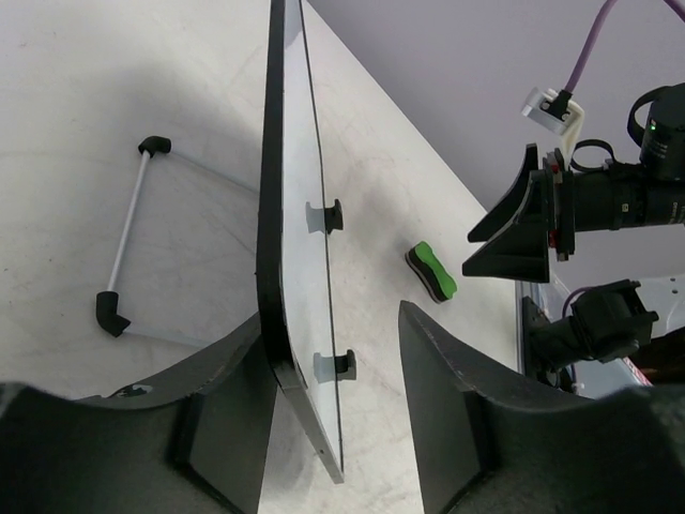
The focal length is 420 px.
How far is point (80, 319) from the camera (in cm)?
22.3
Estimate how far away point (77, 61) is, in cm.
30.4
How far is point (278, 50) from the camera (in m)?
0.147
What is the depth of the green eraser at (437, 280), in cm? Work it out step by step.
Actual size ≈ 7.2 cm
Edge pixels: (414, 248), (450, 298)
Size in pixels = √((450 − 414)² + (298 − 248)²) = 62 px
Distance = focal length × actual size / size in pixels = 420 × 7.2 / 62 = 48.8 cm
